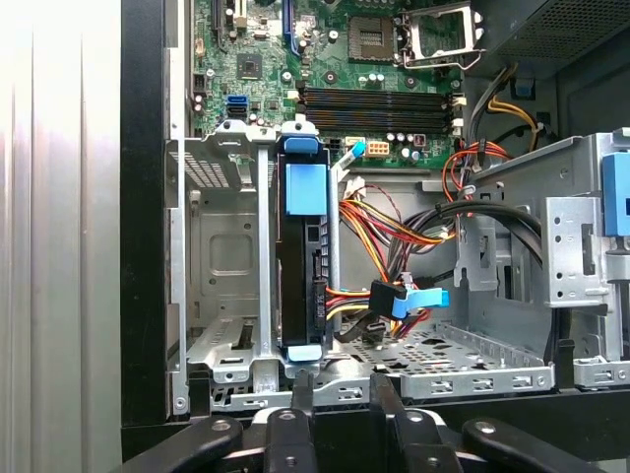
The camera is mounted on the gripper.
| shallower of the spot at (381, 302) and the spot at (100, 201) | The spot at (381, 302). |
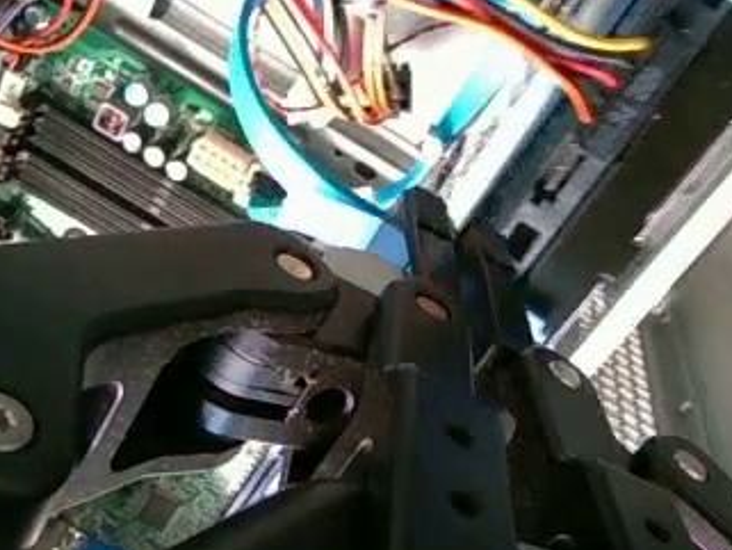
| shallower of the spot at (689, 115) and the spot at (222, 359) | The spot at (222, 359). |
